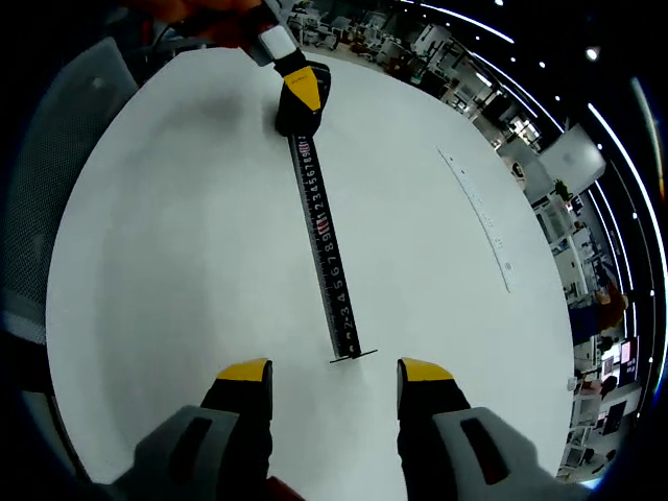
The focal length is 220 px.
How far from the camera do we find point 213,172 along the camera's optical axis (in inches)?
6.60

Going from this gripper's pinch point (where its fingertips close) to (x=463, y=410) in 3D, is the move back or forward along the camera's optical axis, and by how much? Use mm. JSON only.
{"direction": "back", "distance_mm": 70}

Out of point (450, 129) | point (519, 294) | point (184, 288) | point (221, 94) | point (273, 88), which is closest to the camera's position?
point (184, 288)

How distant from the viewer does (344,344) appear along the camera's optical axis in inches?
5.63

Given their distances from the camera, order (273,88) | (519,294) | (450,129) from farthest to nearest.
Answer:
(450,129) > (519,294) > (273,88)

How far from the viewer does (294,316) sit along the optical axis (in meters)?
0.148

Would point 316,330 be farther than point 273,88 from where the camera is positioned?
No

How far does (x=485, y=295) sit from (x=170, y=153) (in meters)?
0.404

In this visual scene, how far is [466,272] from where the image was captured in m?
0.240

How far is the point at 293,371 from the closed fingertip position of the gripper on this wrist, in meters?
0.037

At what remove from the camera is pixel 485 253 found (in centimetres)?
28.1

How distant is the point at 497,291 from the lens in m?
0.258

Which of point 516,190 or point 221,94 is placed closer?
point 221,94

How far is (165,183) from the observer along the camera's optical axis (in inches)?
5.71

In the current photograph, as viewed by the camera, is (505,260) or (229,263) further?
(505,260)

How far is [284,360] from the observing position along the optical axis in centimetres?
13.3

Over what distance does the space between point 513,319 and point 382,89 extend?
1.885 feet

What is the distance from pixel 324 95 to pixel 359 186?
4.29 inches

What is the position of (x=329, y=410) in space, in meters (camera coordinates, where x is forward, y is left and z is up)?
(0.128, 0.006, -0.106)

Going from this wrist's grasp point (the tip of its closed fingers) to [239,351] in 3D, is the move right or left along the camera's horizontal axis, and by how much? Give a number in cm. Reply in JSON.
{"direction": "left", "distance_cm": 6.8}

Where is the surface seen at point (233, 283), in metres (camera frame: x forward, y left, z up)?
(0.141, 0.072, -0.017)

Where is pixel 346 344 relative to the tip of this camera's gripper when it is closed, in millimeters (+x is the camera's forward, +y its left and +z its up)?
(17, -2, 3)

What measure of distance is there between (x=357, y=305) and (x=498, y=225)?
36.0 cm

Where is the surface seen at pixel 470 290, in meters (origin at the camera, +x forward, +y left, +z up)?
(0.231, -0.160, -0.039)

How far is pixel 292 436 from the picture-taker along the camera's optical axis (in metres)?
0.111

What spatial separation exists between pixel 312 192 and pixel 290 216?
0.091 feet

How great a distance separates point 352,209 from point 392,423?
19.6 cm
